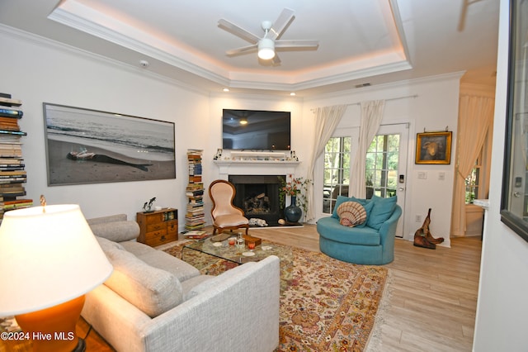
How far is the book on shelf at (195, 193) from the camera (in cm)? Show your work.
Opposite edges: (185, 193), (204, 192)
Physical size: about 34.9 cm
Size in the image = sqrt((204 - 185)^2 + (193 - 192)^2) = 19 px
Focal length: about 230 px
Distance from the camera = focal length * physical size / size in the image = 230 * 34.9 / 19 = 422.5 cm
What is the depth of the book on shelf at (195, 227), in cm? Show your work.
Opposite edges: (184, 227), (204, 227)
Physical size: about 39.1 cm
Size in the image = 204 - 184 = 20 px
Distance from the camera = focal length * physical size / size in the image = 230 * 39.1 / 20 = 449.6 cm
